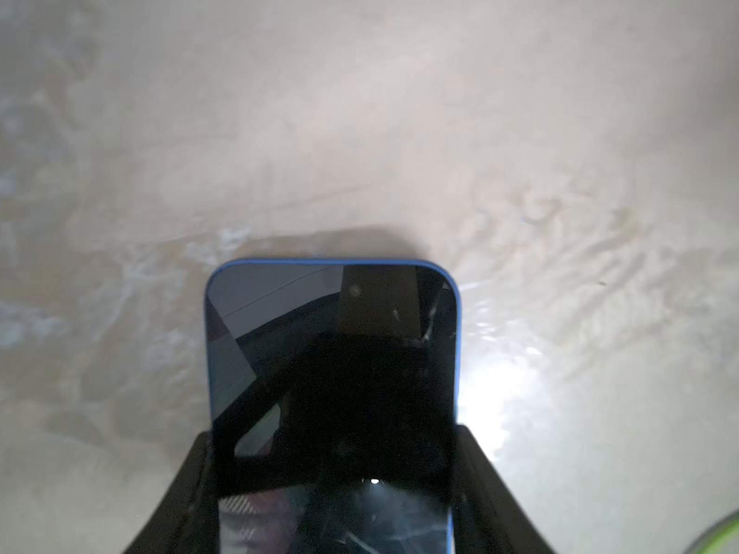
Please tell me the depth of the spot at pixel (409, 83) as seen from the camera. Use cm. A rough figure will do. 8 cm
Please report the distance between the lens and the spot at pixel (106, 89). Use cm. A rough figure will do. 7 cm
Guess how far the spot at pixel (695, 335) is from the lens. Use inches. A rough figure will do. 4 in
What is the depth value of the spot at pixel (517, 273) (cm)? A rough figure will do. 9 cm
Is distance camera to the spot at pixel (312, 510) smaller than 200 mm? yes
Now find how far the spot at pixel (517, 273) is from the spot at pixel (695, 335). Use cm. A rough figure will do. 6 cm
